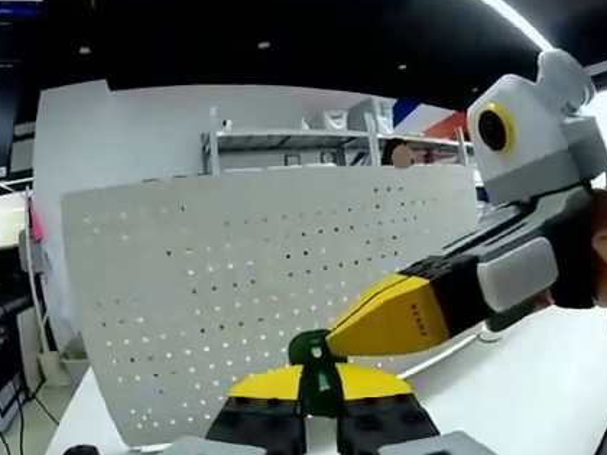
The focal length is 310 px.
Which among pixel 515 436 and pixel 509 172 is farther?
pixel 515 436

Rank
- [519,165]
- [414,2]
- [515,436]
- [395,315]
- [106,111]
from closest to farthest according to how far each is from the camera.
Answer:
1. [395,315]
2. [519,165]
3. [515,436]
4. [414,2]
5. [106,111]

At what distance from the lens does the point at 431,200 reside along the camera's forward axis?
0.51 m

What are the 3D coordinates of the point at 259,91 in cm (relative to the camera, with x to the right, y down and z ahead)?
(-48.7, -146.0, 305.5)

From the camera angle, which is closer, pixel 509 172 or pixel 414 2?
pixel 509 172

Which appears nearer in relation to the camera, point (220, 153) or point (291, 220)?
point (291, 220)

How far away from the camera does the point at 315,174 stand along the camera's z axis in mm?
422

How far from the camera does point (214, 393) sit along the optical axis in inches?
14.05

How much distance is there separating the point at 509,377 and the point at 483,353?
10.8 centimetres

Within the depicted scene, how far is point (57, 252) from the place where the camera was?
6.433 ft

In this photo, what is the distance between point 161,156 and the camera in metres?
2.61

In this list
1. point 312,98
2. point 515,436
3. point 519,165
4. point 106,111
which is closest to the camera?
point 519,165

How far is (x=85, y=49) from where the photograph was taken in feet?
5.82

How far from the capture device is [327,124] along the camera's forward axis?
276.4 centimetres

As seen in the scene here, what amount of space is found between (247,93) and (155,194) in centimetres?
302.9

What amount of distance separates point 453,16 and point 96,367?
3.46 meters

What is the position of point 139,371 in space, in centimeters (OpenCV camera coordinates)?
(-21.2, 18.6, 32.1)

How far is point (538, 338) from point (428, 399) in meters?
0.29

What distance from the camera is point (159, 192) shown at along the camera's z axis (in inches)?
13.47

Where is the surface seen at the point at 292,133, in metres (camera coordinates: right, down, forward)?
(-0.098, -0.806, 2.549)

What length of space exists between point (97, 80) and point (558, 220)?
10.911ft

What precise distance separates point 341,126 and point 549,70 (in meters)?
2.87

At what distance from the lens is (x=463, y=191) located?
1.787 ft
